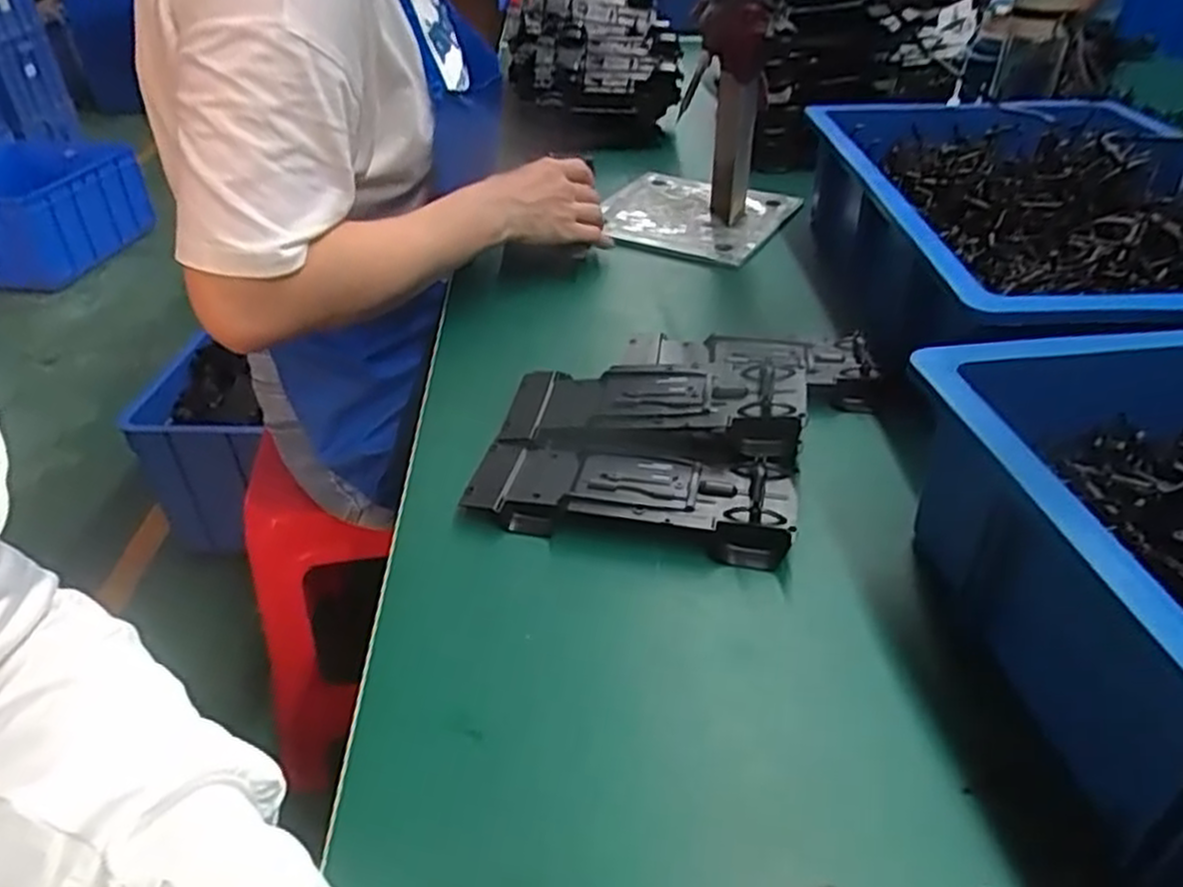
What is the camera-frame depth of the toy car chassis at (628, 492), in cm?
47.5
